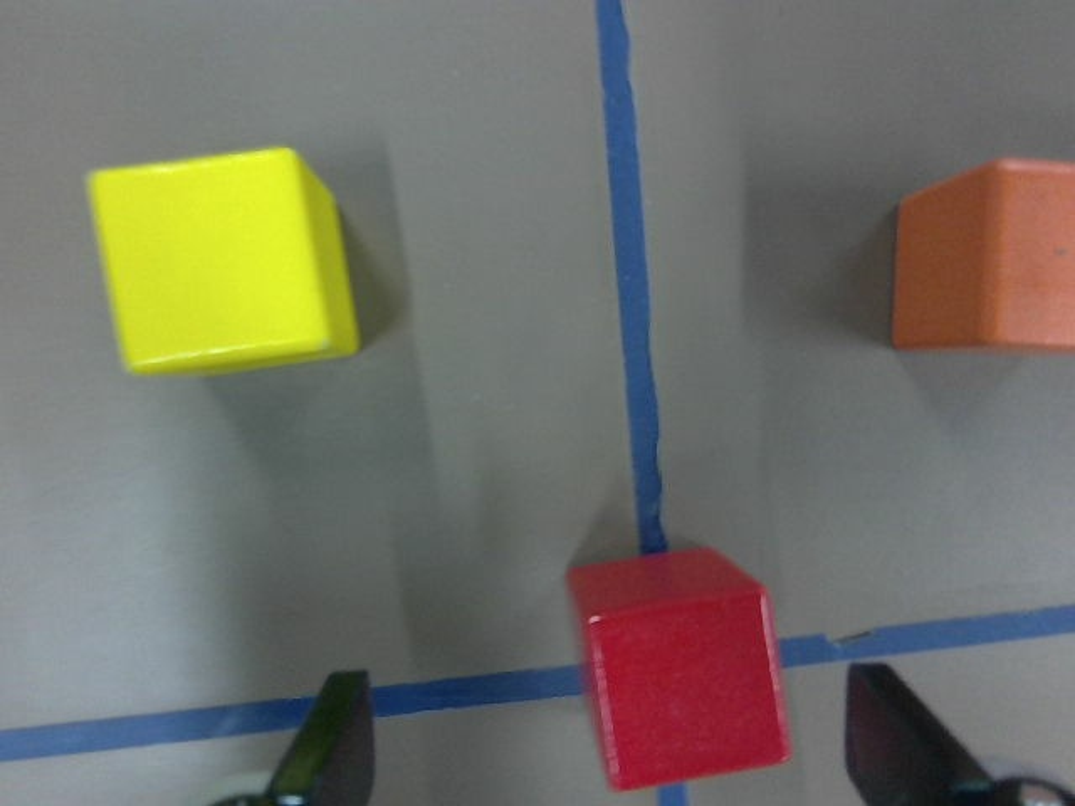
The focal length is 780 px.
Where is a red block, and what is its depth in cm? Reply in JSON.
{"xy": [677, 625], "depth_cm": 20.0}
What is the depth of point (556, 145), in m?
0.250
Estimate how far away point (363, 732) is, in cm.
14.1
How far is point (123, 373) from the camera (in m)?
0.245
